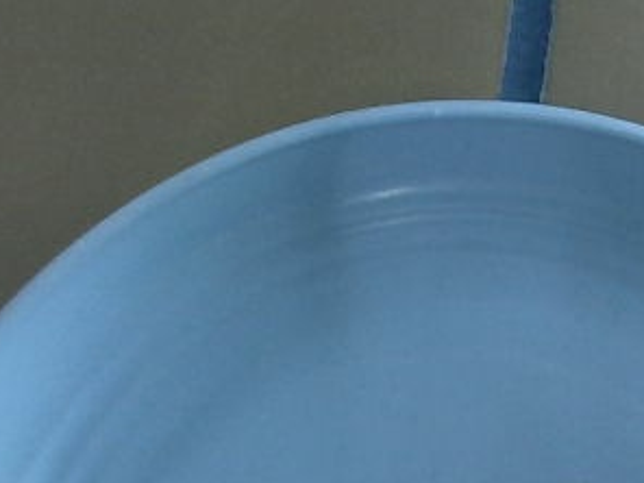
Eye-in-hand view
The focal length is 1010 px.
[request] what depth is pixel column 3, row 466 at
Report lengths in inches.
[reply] Approx. 7.4 in.
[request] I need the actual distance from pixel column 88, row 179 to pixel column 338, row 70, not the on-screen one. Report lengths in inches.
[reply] Approx. 2.3 in.
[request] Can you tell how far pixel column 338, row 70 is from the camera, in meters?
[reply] Approx. 0.214 m.
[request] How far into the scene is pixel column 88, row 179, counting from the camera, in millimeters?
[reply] Approx. 217 mm.
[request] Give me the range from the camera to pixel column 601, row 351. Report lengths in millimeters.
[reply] Approx. 189 mm.
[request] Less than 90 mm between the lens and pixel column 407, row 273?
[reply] No.
